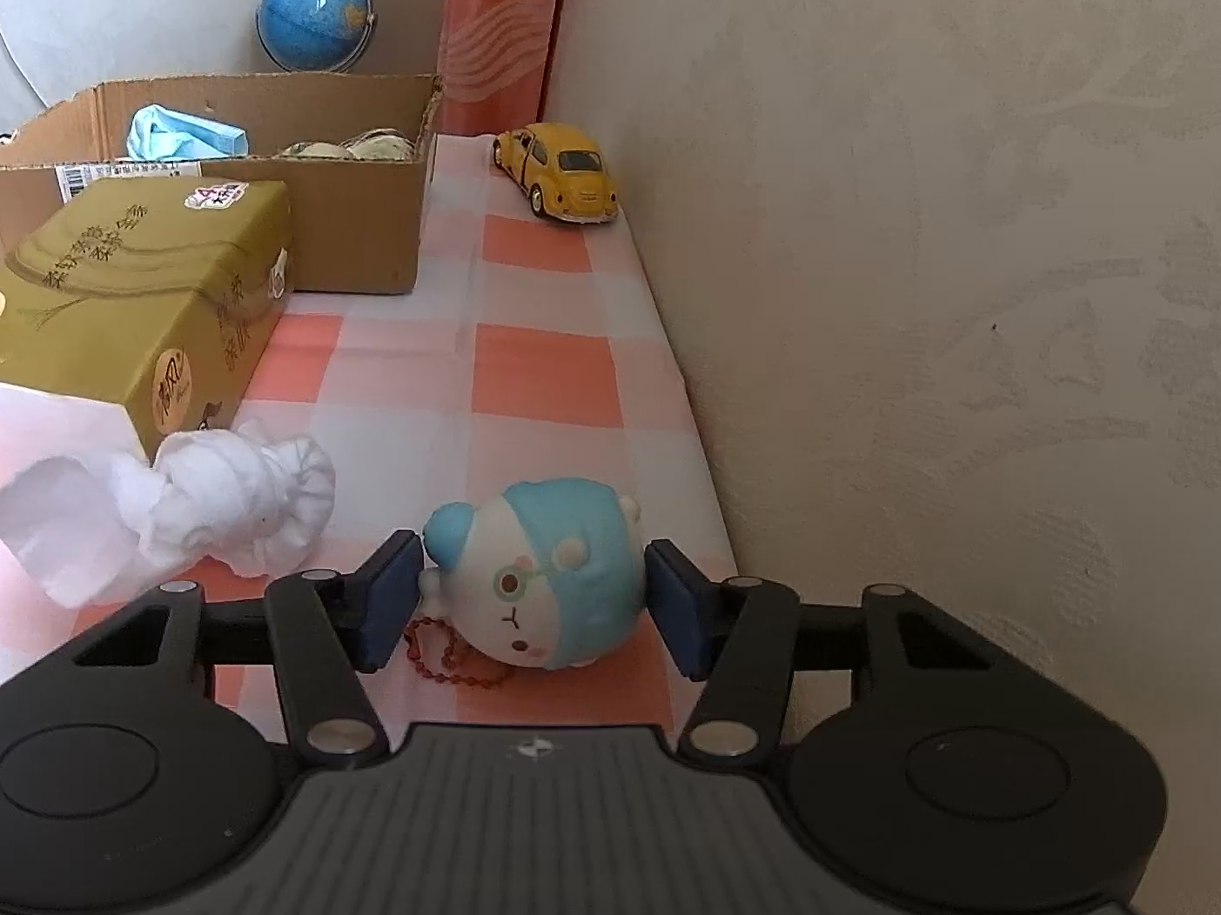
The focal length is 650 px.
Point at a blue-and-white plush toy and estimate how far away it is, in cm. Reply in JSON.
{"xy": [535, 577], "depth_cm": 12.4}
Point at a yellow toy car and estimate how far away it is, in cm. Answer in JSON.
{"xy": [554, 162], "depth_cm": 35.0}
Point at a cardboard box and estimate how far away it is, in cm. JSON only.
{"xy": [356, 212], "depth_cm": 24.7}
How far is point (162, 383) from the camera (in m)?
0.148
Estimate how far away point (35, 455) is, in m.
0.137
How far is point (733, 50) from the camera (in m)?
0.232
